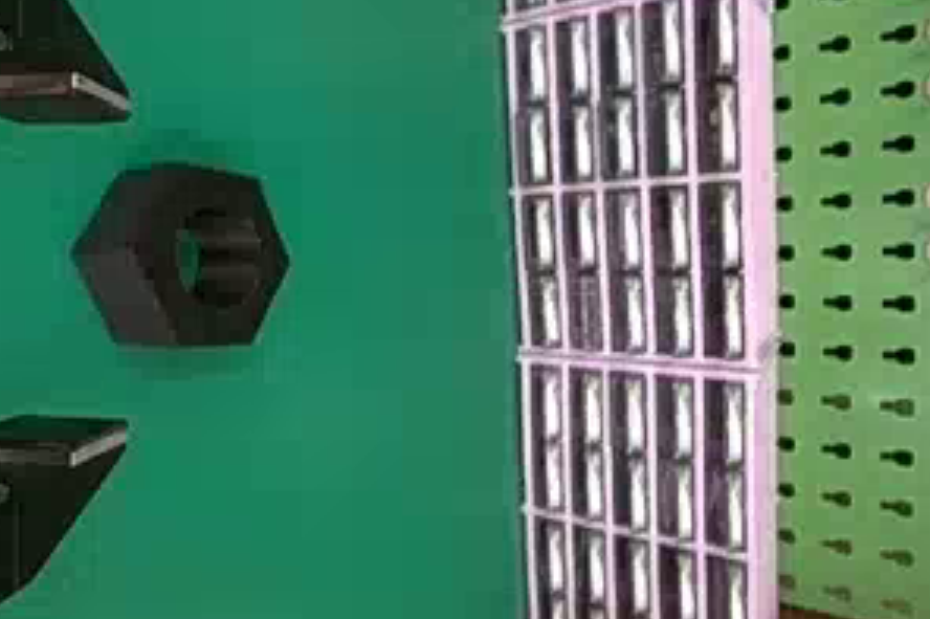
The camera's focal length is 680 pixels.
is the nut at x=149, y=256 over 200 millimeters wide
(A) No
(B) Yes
(A) No
